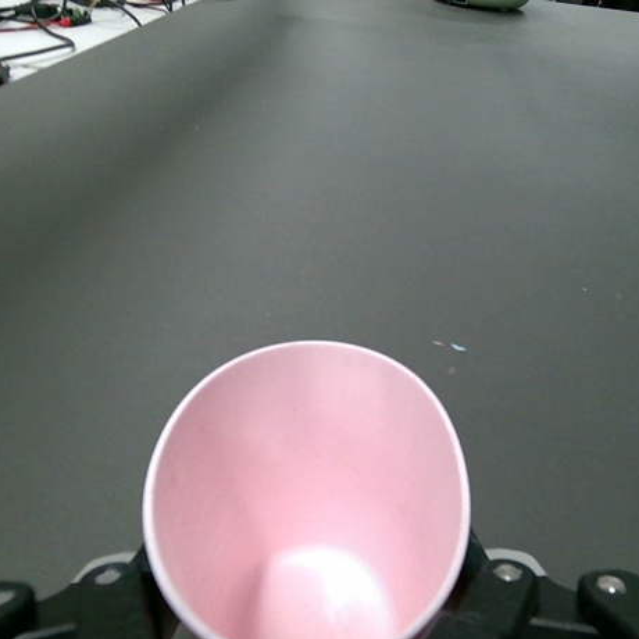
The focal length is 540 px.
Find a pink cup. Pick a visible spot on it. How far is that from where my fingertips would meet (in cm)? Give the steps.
Where the fingertips would meet: pixel (319, 543), depth ≈ 16.4 cm
Pink cup: pixel (307, 500), depth ≈ 15.0 cm
Forward = object depth - fingertip depth = 15.0 - 16.4 = -1.4 cm
Right of the fingertips ≈ -0.2 cm
Down from the fingertips ≈ -1.7 cm
Total distance = sqrt(forward^2 + right^2 + down^2) = sqrt((-1.4)^2 + (-0.2)^2 + (-1.7)^2) = 2.2 cm
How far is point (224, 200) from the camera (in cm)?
38.3
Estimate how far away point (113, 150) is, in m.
0.43
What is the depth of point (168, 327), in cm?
27.1
